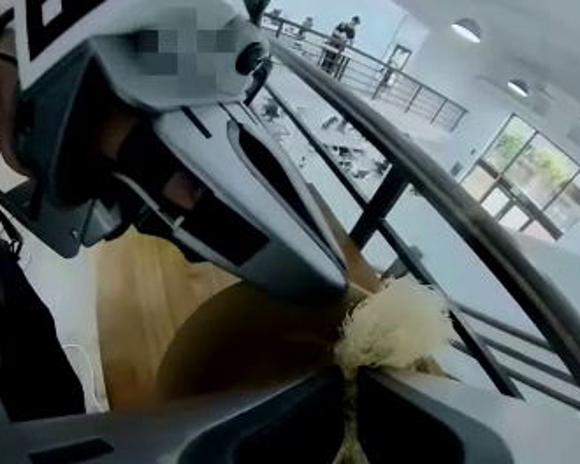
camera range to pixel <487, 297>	1676 mm
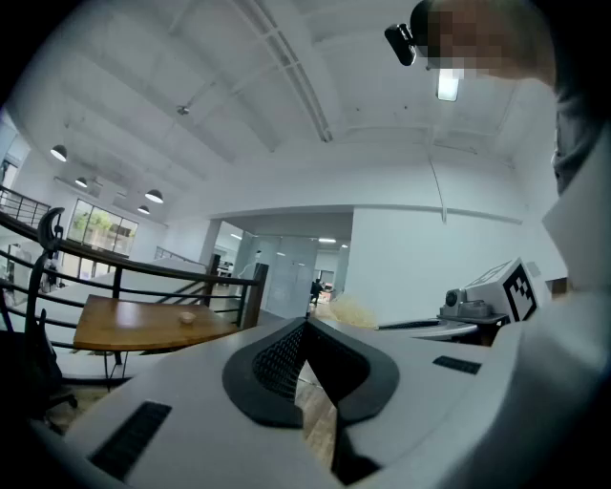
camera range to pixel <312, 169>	2092 mm
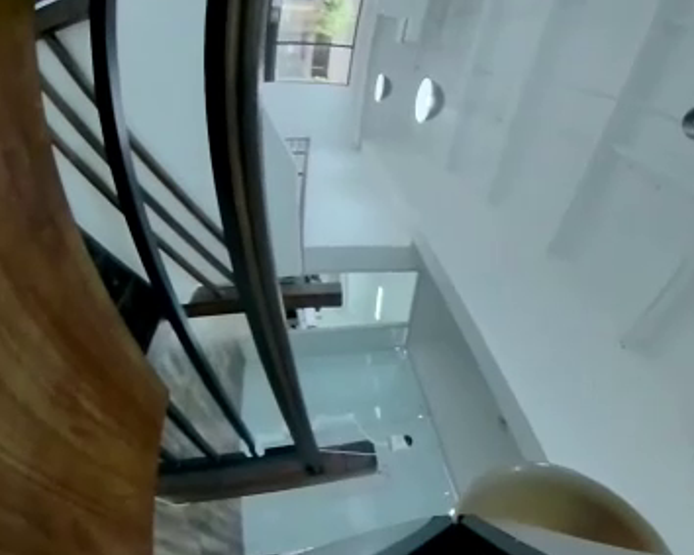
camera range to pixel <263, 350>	737 mm
